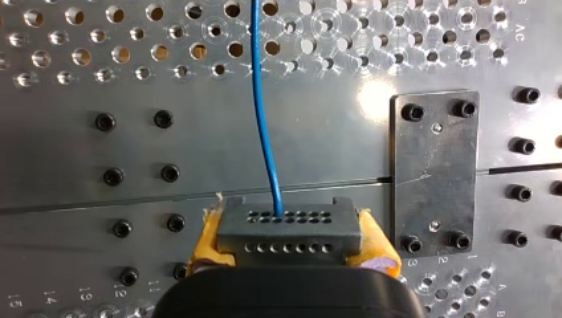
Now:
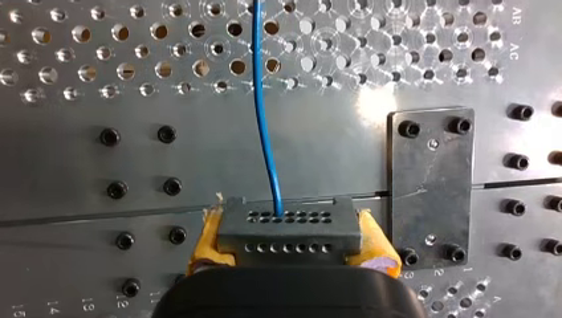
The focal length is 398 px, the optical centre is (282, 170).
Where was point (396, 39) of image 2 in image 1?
[399, 20]
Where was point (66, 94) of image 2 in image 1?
[60, 78]
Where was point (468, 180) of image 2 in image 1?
[473, 165]
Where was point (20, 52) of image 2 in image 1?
[12, 35]
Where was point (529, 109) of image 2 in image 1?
[535, 92]
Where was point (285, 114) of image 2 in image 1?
[285, 98]
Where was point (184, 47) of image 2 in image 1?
[181, 29]
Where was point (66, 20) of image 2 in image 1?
[59, 2]
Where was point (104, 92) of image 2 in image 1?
[98, 75]
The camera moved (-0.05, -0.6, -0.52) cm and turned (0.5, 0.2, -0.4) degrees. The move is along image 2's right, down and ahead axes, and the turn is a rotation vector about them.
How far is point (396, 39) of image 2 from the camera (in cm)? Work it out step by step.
Same point in image 1: (399, 20)
Lens distortion: small
With the camera's turn undone = (399, 20) rotated by (-0.5, -0.2, 0.4) degrees = (398, 25)
Parallax in y = 25 - 39 = -14 px
Pixels from centre = 25 - 170 = -145 px
Depth = (focal length * move down - pixels from centre * move ahead) / parallax = (398 * (-0.6) - (-145) * (-0.52)) / (-14) = (-238.8 - 75.4) / (-14) = -314.2 / (-14) = 22.4 cm
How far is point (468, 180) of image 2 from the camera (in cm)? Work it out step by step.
Same point in image 1: (473, 165)
Lens distortion: small
With the camera's turn undone = (473, 165) rotated by (-0.5, -0.2, 0.4) degrees = (471, 170)
Parallax in y = 170 - 180 = -10 px
Pixels from centre = 170 - 170 = 0 px
Depth = (focal length * move down - pixels from centre * move ahead) / parallax = (398 * (-0.6) - 0 * (-0.52)) / (-10) = (-238.8 - 0) / (-10) = -238.8 / (-10) = 23.9 cm
